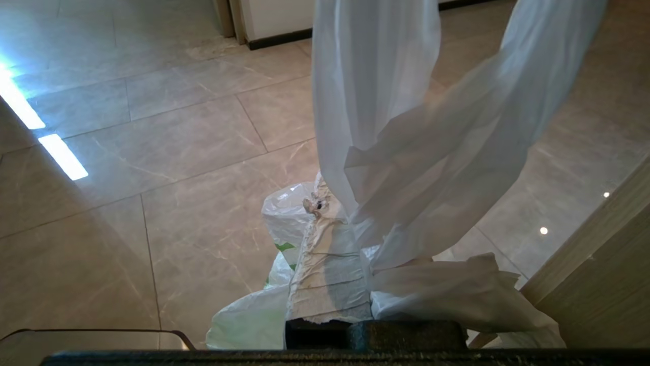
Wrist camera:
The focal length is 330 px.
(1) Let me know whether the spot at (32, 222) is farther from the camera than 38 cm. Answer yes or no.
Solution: Yes
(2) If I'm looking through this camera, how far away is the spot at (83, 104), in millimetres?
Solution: Approx. 1353 mm
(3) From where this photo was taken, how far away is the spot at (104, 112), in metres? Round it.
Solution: Approx. 1.31 m
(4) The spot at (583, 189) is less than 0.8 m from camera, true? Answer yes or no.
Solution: No
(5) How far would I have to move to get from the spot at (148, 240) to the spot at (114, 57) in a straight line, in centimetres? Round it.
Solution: Approx. 124 cm
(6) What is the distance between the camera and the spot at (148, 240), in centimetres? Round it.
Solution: Approx. 89 cm
